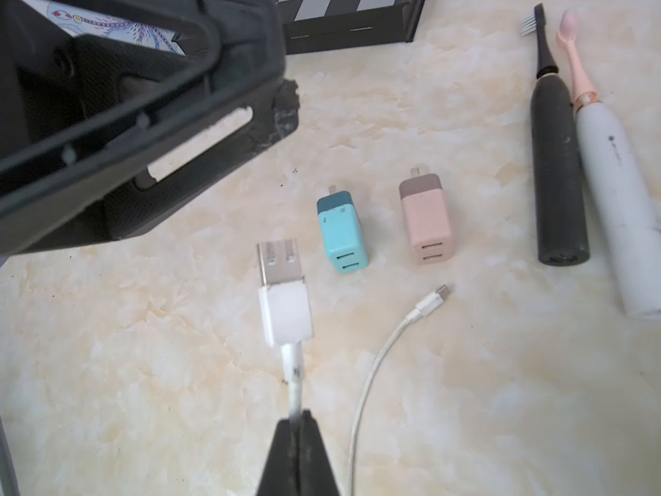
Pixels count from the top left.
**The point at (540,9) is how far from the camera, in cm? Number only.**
30.7

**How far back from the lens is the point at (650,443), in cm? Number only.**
18.2

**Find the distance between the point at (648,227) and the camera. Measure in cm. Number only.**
20.4

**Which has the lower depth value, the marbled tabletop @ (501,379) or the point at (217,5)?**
point at (217,5)

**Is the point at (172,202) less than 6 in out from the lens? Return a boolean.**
True

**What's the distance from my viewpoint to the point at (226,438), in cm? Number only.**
23.5

